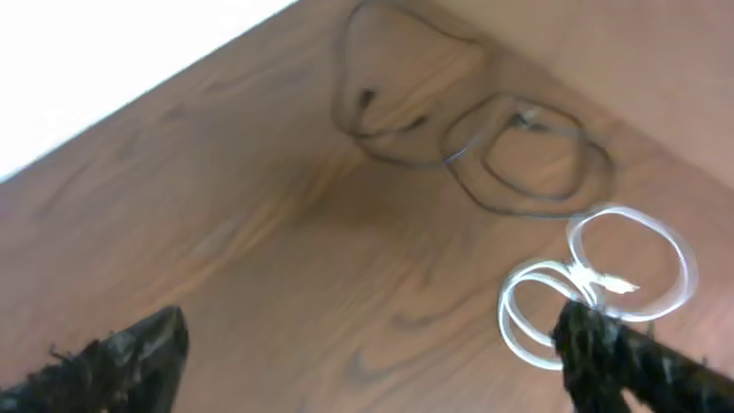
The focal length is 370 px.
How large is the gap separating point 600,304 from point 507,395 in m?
0.141

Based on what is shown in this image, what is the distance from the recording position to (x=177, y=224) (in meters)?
0.496

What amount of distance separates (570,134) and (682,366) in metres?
0.499

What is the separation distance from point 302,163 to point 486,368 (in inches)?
13.31

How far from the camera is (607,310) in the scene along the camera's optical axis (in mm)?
395

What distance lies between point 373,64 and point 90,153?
1.502 ft

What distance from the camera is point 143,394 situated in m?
0.083

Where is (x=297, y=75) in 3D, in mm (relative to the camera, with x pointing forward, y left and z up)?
(591, 104, 206)

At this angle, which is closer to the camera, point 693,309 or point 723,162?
point 693,309

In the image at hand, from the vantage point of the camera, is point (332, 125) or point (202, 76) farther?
point (202, 76)

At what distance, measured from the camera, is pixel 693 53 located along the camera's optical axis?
0.393 m

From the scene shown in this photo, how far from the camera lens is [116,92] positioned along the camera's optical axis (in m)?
0.579

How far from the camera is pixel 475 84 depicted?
1.790 feet

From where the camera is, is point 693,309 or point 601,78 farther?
point 601,78

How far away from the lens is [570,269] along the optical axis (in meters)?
0.417

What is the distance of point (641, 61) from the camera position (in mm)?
438

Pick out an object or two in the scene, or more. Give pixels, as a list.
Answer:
- coiled white cable (591, 275)

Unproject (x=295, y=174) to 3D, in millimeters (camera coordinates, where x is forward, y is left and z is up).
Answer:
(510, 93, 41)
